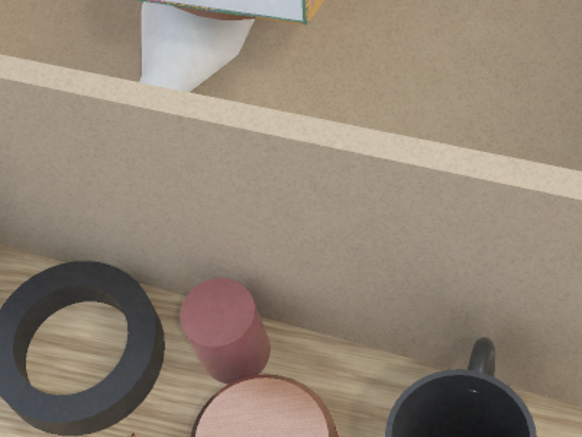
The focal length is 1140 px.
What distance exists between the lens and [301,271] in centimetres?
64.0

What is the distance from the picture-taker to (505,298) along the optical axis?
582 mm

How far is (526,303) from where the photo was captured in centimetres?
57.8

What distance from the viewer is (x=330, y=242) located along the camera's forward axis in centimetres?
59.6

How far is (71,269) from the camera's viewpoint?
733 mm

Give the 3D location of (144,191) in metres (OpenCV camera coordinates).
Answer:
(-0.081, -0.015, 0.623)

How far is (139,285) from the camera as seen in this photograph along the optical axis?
71.9 centimetres

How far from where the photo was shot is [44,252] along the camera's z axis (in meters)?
0.763

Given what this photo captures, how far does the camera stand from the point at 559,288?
0.554 meters

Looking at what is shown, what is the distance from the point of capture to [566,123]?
75.8 centimetres
